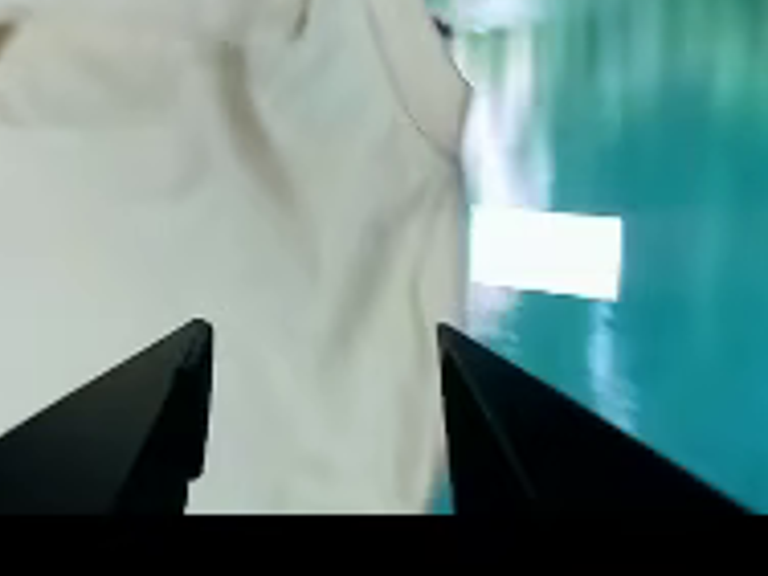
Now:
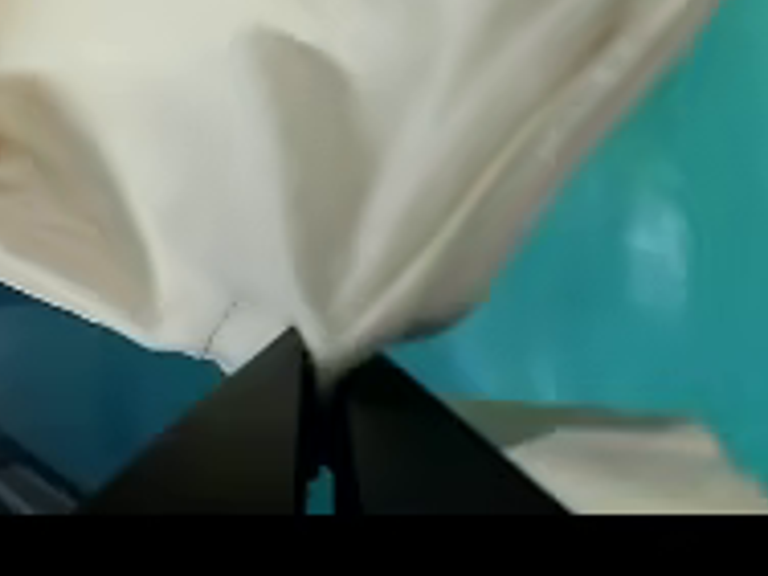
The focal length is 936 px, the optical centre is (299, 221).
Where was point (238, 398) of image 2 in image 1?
on the gripper
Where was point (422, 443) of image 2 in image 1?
on the gripper
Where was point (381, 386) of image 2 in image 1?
on the gripper
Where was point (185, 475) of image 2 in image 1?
on the gripper
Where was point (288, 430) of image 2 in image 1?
on the gripper
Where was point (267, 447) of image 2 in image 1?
on the gripper
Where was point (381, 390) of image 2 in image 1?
on the gripper
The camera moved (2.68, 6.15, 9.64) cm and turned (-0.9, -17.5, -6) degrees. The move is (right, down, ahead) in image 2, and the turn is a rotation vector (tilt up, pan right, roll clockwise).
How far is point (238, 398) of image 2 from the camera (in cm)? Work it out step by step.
Same point in image 1: it moves with the camera, so can't triangulate
Depth by eye ≈ 12.8 cm
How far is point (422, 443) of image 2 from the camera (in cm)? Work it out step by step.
Same point in image 1: it moves with the camera, so can't triangulate
Depth by eye ≈ 11.4 cm
